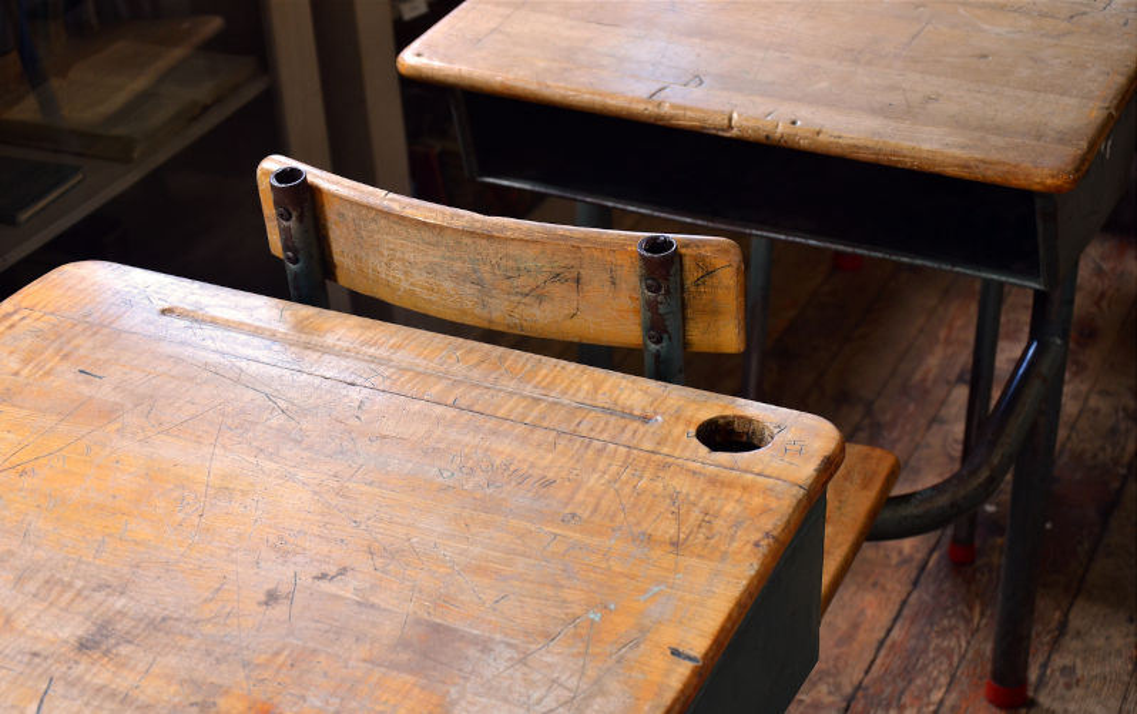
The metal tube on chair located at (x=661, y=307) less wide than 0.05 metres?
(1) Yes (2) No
(1) Yes
